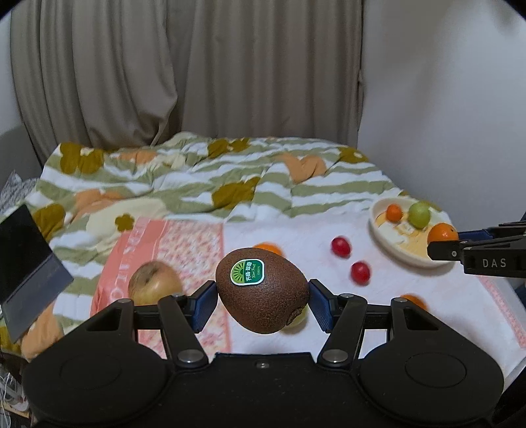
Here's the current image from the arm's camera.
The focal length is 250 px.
Input: In this image, is the brown kiwi narrower than 0.023 metres?
Output: nope
Input: What's the z-distance of the brown kiwi from the camera? Measure in meters.
Output: 0.131 metres
